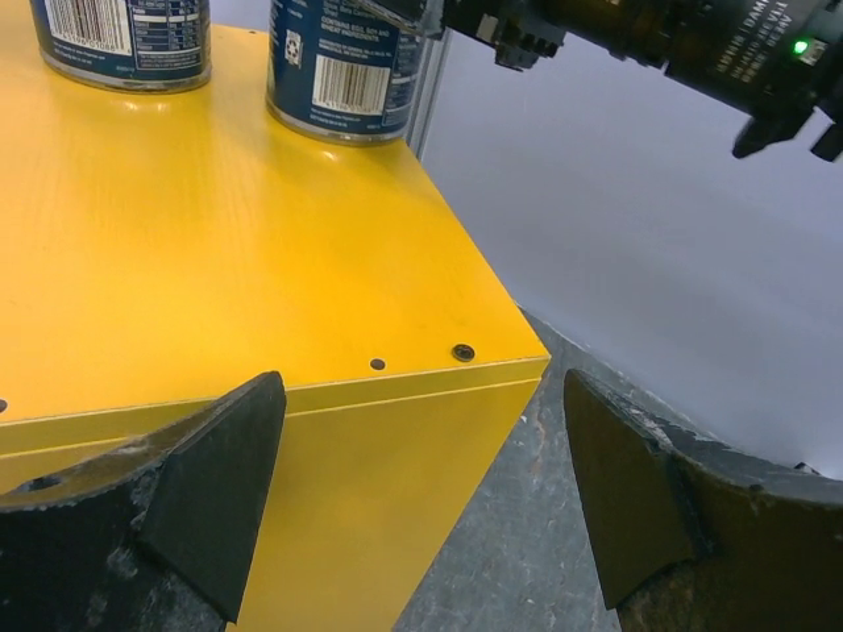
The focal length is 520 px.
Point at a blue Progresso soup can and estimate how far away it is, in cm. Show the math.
Location: (344, 66)
Edge pixels: (270, 68), (417, 75)
Apparent span = √((417 − 270)² + (75 − 68)²) = 147 px
Real span ≈ 7.7 cm
Distance from the camera = focal length × real span ÷ apparent span = 520 × 7.7 ÷ 147 = 27.2 cm
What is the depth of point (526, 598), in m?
0.470
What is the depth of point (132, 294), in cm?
16.5
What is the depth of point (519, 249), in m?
0.815
